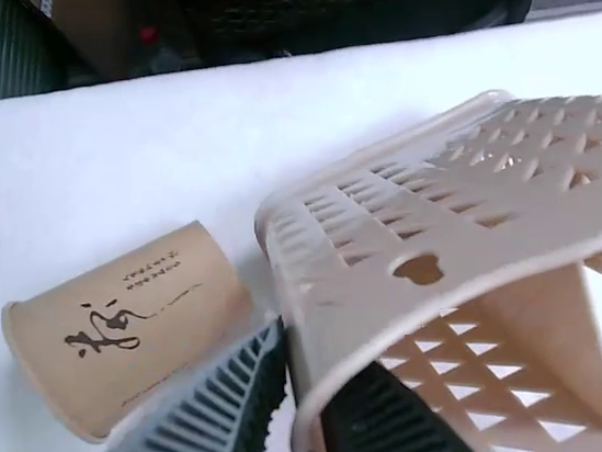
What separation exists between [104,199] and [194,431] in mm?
221

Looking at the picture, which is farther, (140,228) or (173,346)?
(140,228)

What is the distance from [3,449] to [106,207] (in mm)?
132

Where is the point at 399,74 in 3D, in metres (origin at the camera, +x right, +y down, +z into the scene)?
(0.058, -0.089, 0.292)

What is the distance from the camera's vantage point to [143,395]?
0.622 feet

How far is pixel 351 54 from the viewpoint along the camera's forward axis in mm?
298

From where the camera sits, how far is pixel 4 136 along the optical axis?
0.991 feet

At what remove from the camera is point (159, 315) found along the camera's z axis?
201 mm

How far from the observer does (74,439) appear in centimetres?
24.6

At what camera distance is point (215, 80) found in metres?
0.300

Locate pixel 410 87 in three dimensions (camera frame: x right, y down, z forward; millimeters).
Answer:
(64, -80, 288)

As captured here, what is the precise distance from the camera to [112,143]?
0.294m

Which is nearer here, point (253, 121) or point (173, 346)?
point (173, 346)

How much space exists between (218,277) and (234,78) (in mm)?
141

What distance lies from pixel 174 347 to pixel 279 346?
92 millimetres

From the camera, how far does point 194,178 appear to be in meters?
0.282

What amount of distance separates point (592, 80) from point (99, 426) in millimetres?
302

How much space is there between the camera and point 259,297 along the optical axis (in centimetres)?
25.7

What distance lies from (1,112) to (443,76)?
0.870ft

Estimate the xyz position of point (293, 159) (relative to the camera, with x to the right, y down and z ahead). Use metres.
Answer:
(-0.004, -0.037, 0.281)

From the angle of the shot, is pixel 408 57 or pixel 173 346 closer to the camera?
pixel 173 346
